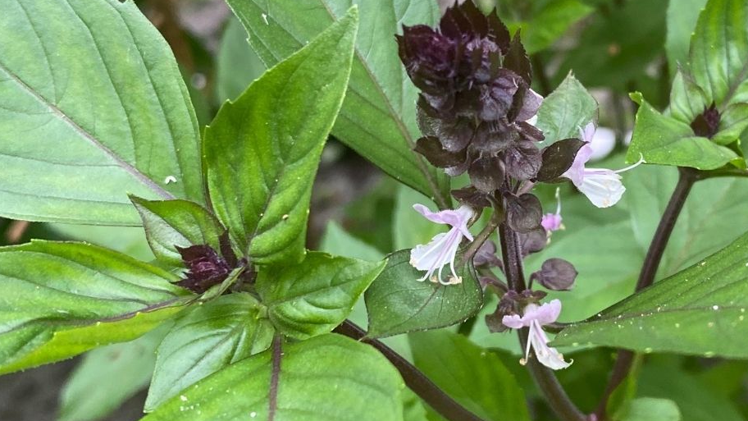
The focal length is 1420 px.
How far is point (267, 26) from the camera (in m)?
0.218
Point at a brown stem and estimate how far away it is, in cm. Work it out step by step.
Pixel: (649, 274)
Endpoints: (601, 418), (686, 168)
Apparent span = sqrt((686 - 601)^2 + (418 - 168)^2) = 264 px
Actual span: about 4.3 cm
Distance from the camera = focal length * actual span / apparent span = 1420 * 4.3 / 264 = 23.1 cm
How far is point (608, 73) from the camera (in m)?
0.375
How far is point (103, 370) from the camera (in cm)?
38.5
